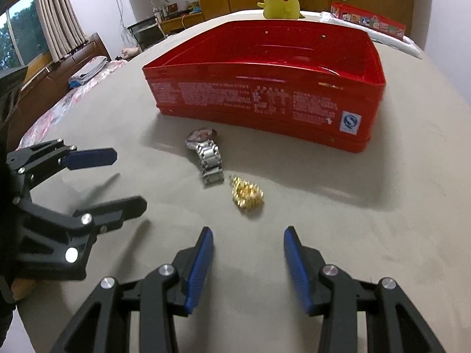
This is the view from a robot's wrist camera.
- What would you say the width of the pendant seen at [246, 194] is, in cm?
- roughly 2.2 cm
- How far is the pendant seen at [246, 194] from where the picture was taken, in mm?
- roughly 143 mm
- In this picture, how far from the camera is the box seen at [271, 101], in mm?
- roughly 159 mm
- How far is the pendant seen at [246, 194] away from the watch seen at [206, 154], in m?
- roughly 0.047 m
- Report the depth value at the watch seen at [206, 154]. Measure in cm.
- roughly 15.8 cm
